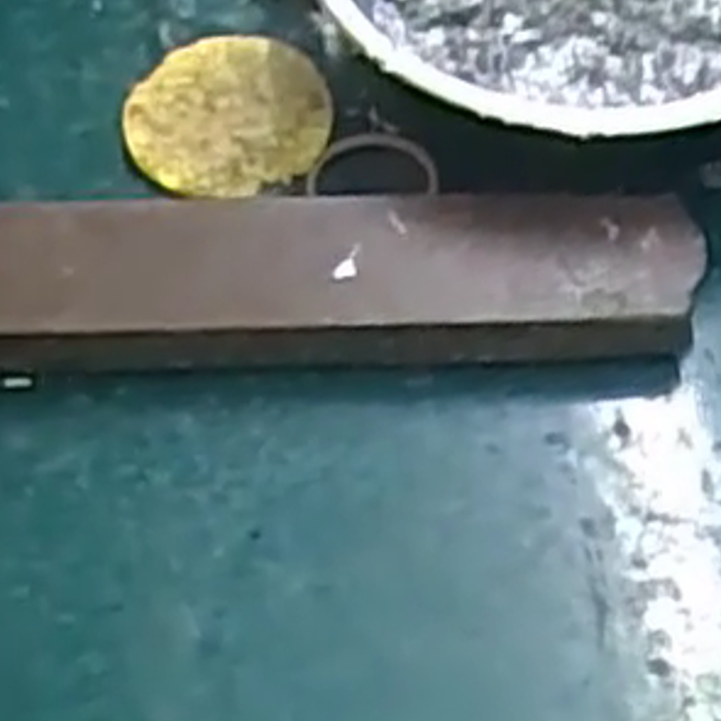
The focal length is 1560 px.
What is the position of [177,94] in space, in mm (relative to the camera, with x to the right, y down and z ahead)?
(-41, -60, 361)

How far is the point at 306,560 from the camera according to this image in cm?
30.3

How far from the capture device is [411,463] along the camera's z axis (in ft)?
1.02

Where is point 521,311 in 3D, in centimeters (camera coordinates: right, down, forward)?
(3.2, -1.0, 31.4)

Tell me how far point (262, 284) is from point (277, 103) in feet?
0.19

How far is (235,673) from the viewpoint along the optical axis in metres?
0.29

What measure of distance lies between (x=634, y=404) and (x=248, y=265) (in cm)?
8.4

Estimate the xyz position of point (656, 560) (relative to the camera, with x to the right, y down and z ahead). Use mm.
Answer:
(57, 39, 297)

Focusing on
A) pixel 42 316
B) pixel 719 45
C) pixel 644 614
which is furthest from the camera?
pixel 719 45

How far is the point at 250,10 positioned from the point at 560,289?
0.393 ft

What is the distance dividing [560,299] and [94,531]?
0.10m

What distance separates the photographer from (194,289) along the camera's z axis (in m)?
0.32

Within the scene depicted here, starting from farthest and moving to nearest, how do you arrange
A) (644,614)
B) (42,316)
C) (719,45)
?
(719,45) → (42,316) → (644,614)

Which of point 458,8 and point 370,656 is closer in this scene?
point 370,656

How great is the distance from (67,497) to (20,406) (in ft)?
0.09

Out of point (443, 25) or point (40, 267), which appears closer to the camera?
point (40, 267)

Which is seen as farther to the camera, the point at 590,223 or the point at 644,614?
the point at 590,223

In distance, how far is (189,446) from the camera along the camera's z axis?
318 millimetres

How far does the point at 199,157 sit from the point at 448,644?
0.426ft

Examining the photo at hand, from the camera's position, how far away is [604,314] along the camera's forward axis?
0.31 meters

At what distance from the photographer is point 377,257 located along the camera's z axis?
0.32m

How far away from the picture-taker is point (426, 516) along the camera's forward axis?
0.999ft

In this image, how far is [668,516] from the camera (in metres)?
0.30
